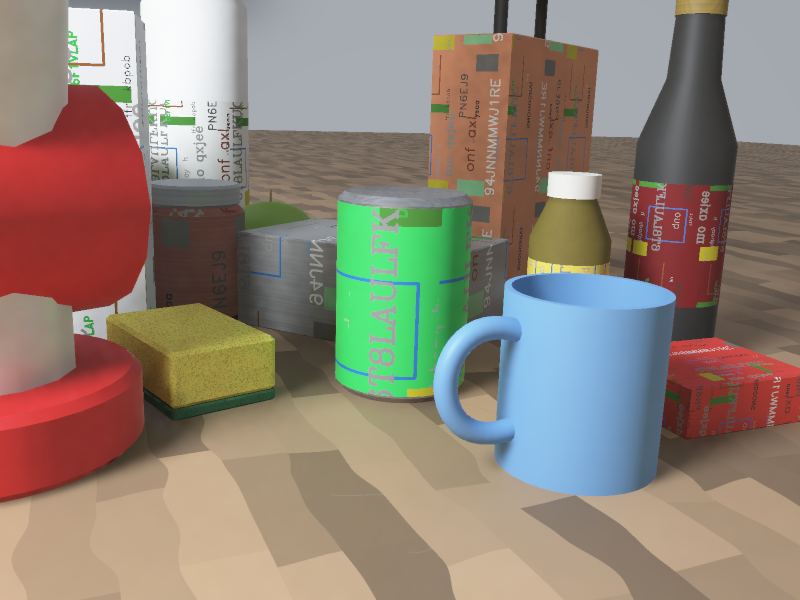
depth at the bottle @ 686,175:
48.4 cm
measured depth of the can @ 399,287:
41.7 cm
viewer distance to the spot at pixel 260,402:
43.1 cm
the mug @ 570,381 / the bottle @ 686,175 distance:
21.5 cm
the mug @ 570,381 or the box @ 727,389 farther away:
the box
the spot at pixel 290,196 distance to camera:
140.7 cm
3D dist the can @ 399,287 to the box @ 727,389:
17.1 cm
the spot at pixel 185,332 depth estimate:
43.0 cm
